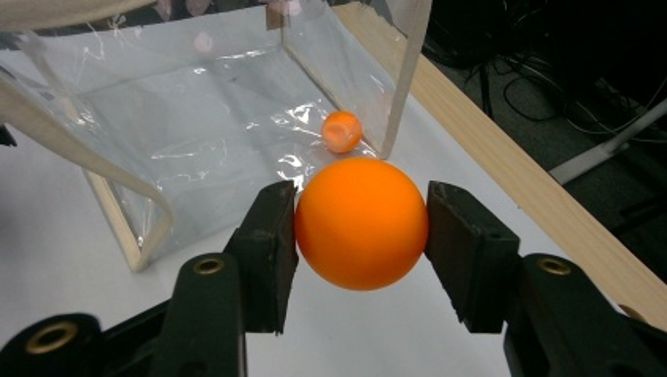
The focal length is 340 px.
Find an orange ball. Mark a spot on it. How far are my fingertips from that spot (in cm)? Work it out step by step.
Where the fingertips would meet: at (359, 208), depth ≈ 11.2 cm
Orange ball: at (342, 126), depth ≈ 31.6 cm
Forward = object depth - fingertip depth = 31.6 - 11.2 = 20.4 cm
Right of the fingertips ≈ 0.0 cm
Down from the fingertips ≈ -6.3 cm
Straight-line distance = √(forward² + right² + down²) = √(20.4² + 0.0² + (-6.3)²) = 21.4 cm
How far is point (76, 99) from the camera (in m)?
0.33
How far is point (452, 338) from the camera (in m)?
0.27
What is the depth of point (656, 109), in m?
1.14
